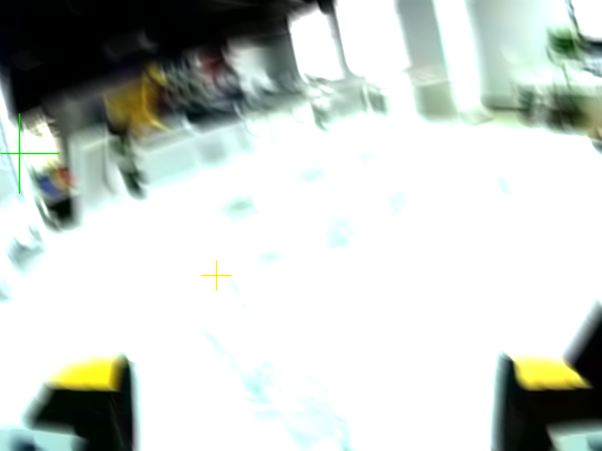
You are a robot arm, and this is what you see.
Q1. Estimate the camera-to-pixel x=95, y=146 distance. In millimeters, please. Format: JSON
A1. {"value_mm": 1406}

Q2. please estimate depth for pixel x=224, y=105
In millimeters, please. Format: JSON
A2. {"value_mm": 5270}

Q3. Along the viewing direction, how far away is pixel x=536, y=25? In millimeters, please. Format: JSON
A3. {"value_mm": 3483}

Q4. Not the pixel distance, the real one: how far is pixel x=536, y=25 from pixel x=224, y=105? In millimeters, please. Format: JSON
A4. {"value_mm": 4931}

